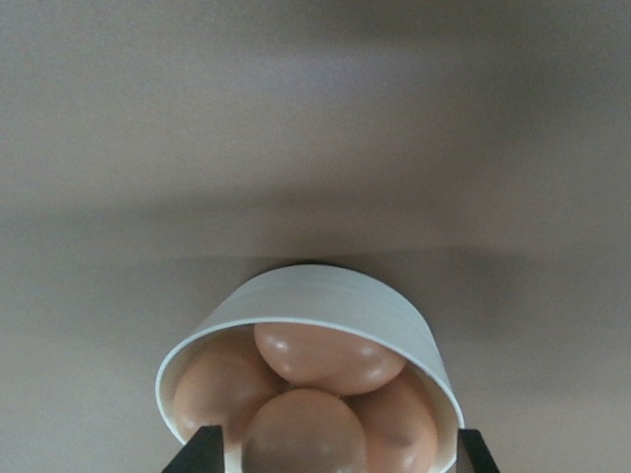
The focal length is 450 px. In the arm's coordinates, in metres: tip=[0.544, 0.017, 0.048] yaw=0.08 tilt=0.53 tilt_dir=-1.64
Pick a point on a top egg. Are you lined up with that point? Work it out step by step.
Top egg: pixel (305, 455)
Spot straight below the gripper: (343, 443)
Offset right in the image ~ -0.010 m
Offset up in the image ~ 0.018 m, ignoring height (the point only appears below the landing spot because of the viewpoint)
Image right, in the arm's axes = (cos(yaw), sin(yaw)) = (cos(0.08), sin(0.08)) = (0.997, 0.080)
Image up, in the arm's axes = (-sin(yaw), cos(yaw)) = (-0.080, 0.997)
Move = offset right * image right + offset up * image up = -0.010 * (0.997, 0.080) + 0.018 * (-0.080, 0.997) = (-0.011, 0.017) m
New position = tip + move = (0.544, 0.017) + (-0.011, 0.017) = (0.533, 0.034) m
Length of the move = sqrt((-0.011)**2 + 0.017**2) = 0.02025 m
Lined up (within 0.02 m)? 0.02025 >= 0.02, so no
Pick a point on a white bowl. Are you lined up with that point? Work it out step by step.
White bowl: pixel (336, 302)
Spot straight below the gripper: (343, 443)
Offset right in the image ~ -0.003 m
Offset up in the image ~ 0.049 m
Image right, in the arm's axes = (cos(yaw), sin(yaw)) = (cos(0.08), sin(0.08)) = (0.997, 0.080)
Image up, in the arm's axes = (-sin(yaw), cos(yaw)) = (-0.080, 0.997)
Move = offset right * image right + offset up * image up = -0.003 * (0.997, 0.080) + 0.049 * (-0.080, 0.997) = (-0.007, 0.049) m
New position = tip + move = (0.544, 0.017) + (-0.007, 0.049) = (0.537, 0.066) m
Length of the move = sqrt((-0.007)**2 + 0.049**2) = 0.049 m
Lined up (within 0.02 m)? 0.049 >= 0.02, so no
